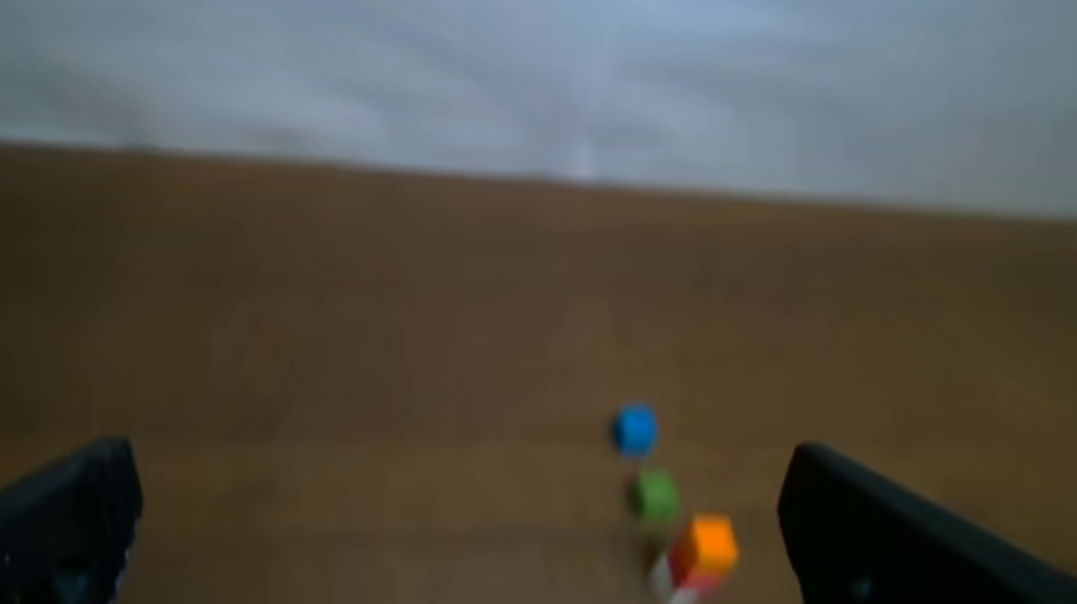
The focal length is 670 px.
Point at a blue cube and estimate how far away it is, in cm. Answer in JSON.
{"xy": [634, 429], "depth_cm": 57.9}
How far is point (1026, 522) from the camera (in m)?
0.584
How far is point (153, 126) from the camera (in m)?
0.781
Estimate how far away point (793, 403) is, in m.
0.650
